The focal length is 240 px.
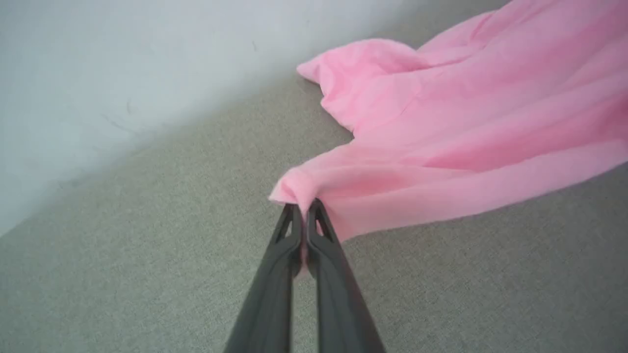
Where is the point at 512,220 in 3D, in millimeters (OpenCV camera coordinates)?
(192, 49, 225)

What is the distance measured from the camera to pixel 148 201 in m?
0.300

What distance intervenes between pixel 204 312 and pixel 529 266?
309 millimetres

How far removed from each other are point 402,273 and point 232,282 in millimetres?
164

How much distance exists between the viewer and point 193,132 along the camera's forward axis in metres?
0.343

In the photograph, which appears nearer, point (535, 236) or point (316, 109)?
point (535, 236)

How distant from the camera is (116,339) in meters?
0.233

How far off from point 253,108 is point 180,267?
221mm

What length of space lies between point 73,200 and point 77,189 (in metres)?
0.016

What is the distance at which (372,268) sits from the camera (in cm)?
22.4

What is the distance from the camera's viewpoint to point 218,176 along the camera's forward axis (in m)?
0.298

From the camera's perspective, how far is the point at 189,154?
1.066ft

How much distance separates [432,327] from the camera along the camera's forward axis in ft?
0.659

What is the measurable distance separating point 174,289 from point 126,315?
0.060 m

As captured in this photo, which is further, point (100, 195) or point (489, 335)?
point (100, 195)

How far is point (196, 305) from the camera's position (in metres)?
0.235

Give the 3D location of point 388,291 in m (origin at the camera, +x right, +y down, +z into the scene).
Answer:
(0.068, 0.110, 0.214)

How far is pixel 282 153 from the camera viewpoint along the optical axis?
29.6cm

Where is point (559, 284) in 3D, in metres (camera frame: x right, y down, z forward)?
(0.222, 0.104, 0.203)

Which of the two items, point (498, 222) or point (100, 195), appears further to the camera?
point (100, 195)

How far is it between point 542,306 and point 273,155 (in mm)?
304
